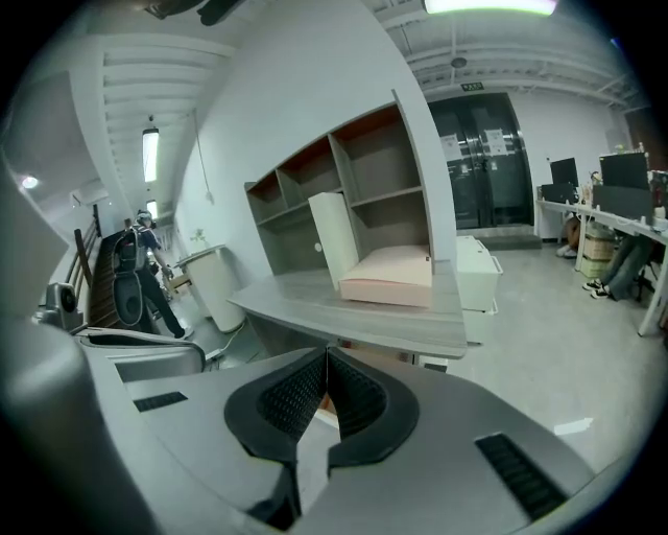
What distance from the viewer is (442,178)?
0.438 m

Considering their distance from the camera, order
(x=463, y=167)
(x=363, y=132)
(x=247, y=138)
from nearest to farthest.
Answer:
1. (x=363, y=132)
2. (x=247, y=138)
3. (x=463, y=167)

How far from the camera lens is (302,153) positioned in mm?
558

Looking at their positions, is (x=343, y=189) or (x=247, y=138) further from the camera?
(x=247, y=138)

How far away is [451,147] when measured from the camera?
75.82 inches

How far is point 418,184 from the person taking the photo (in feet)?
1.584

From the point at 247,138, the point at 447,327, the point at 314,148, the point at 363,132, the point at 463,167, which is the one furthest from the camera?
the point at 463,167

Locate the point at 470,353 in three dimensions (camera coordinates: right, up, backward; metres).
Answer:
(0.923, -0.567, -0.784)

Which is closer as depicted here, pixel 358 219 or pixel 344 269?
pixel 344 269

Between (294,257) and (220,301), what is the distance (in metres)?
0.858

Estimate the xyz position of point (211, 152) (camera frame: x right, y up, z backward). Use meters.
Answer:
(-1.132, 1.096, -1.058)

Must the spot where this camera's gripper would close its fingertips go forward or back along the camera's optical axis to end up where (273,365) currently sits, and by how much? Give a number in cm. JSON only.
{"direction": "back", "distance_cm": 2.6}

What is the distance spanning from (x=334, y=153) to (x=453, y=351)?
25.14 inches

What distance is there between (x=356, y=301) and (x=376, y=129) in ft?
2.025

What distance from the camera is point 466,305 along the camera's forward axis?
77.8 centimetres

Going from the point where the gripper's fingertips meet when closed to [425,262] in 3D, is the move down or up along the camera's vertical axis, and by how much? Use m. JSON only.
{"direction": "up", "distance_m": 0.071}

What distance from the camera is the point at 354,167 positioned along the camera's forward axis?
574 millimetres

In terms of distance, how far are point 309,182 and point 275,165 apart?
0.886 ft

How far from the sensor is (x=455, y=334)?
0.237 meters

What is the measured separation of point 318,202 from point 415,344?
1.445 feet

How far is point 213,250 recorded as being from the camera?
114.8 cm

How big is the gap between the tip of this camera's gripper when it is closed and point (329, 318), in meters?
0.313

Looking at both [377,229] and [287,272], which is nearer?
[377,229]

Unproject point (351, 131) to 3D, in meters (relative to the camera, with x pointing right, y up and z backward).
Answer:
(0.067, 0.495, -0.459)

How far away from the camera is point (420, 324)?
0.970 feet

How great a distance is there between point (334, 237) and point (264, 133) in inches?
32.65

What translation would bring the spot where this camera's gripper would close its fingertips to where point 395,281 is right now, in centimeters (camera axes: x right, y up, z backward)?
(15.6, 2.3, -25.4)
